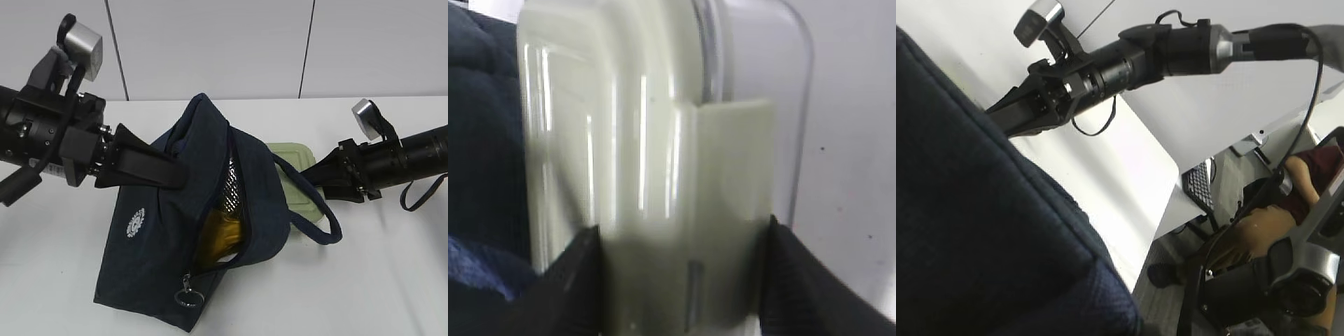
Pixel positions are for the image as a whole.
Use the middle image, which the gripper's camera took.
(1) In three-dimensional space, how far apart are the point at 838,292 and the box at pixel 639,139? Tell me briefly.
Solution: Roughly 1.8 in.
(2) Report the depth value at the box at pixel 639,139. Tell me briefly.
Solution: 3.5 in or so.
(3) Which is the far one, the point at 590,65 or the point at 834,41? Tell me briefly.
Solution: The point at 834,41 is deeper.
(4) Can you estimate how far the point at 590,65 is from the point at 684,329? Tell me briefly.
Solution: The distance is about 2.4 in.
(5) Is the point at 895,105 farther from the camera than the point at 838,292, or is it the other way around? Tell me briefly.
Solution: The point at 895,105 is further away.
